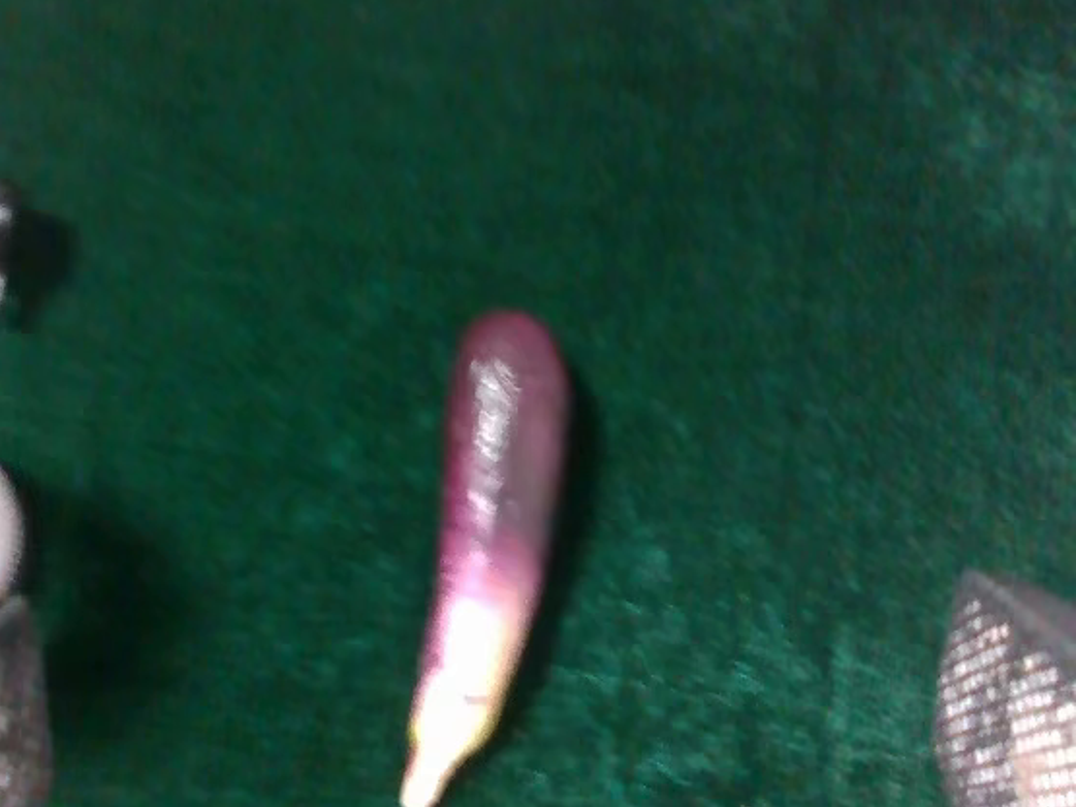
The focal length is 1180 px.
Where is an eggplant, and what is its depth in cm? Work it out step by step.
Pixel: (495, 520)
Edges: (438, 560), (546, 573)
Apparent span = √((546 − 438)² + (573 − 560)²) = 109 px
True span ≈ 3.7 cm
Distance = focal length × true span ÷ apparent span = 1180 × 3.7 ÷ 109 = 40.1 cm
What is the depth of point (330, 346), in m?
0.448
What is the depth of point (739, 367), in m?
0.469
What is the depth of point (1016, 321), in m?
0.495
